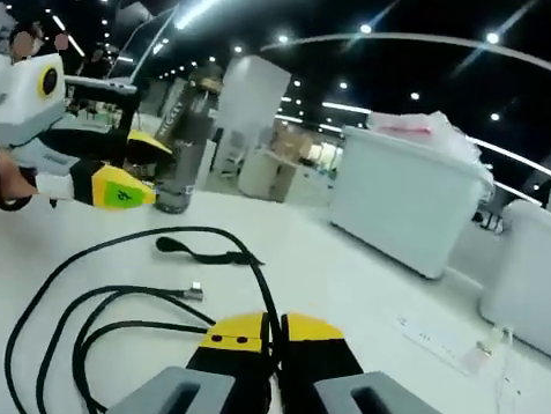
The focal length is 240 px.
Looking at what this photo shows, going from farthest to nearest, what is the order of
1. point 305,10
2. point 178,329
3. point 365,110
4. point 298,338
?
1. point 365,110
2. point 305,10
3. point 178,329
4. point 298,338

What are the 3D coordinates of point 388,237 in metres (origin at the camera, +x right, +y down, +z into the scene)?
(0.277, 0.078, 0.552)

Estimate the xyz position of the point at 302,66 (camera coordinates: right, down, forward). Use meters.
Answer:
(0.550, -2.971, 4.556)

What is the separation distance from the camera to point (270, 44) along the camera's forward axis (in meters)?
3.896

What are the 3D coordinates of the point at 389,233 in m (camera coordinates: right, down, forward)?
(0.278, 0.066, 0.550)

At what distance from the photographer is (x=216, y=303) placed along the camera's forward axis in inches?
8.54

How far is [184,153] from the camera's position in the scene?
13.78 inches

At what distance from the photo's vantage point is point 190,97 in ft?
1.024

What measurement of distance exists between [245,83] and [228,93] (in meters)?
0.408

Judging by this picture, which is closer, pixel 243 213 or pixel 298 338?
pixel 298 338

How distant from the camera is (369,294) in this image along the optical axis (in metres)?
0.338

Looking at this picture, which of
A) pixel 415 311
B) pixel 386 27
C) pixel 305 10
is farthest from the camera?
pixel 305 10

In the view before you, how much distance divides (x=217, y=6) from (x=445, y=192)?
4.458m

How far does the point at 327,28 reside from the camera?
288.1 cm

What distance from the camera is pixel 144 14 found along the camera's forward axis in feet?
3.417

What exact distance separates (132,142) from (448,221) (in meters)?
0.573

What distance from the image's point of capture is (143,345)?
13.6cm

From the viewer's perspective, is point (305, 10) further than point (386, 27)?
Yes

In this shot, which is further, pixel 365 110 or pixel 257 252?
pixel 365 110

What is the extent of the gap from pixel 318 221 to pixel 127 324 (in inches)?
23.45

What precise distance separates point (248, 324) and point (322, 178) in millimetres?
2876

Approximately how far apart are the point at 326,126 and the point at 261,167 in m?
2.044

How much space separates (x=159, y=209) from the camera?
0.370 metres
